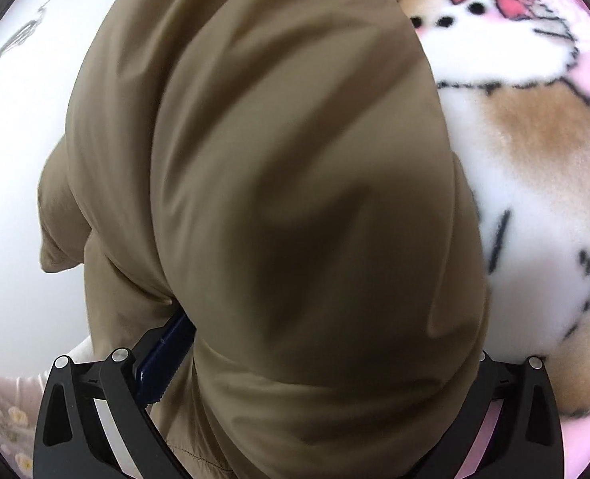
[request] Please tell me the depth of the surface at column 484, row 189 as seen from the camera. Measure in inches.
[reply] 3 inches
[request] Depth to the surface at column 482, row 132, please. Measure in inches.
[reply] 3 inches
[request] Camera-to-surface at column 153, row 368 range (inches)?
[reply] 3 inches
[request] Does the gap between the lens and the surface at column 474, row 137 exceed 1 inch?
[reply] yes
[request] Camera distance of the surface at column 447, row 72 (inches)?
[reply] 3 inches
